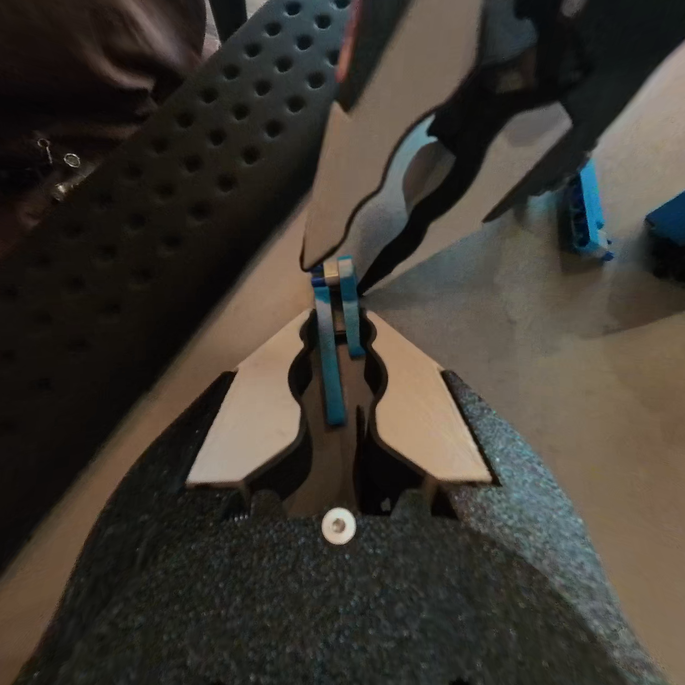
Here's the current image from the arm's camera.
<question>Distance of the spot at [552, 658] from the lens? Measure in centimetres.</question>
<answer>3.8</answer>
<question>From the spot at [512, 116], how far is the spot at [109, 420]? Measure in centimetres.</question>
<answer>20.6</answer>
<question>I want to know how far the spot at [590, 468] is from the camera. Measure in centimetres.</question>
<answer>13.6</answer>
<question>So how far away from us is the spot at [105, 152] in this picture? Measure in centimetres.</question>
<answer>22.2</answer>
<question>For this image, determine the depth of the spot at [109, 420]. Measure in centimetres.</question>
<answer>13.7</answer>
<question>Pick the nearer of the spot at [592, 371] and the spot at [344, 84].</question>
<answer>spot at [344, 84]</answer>
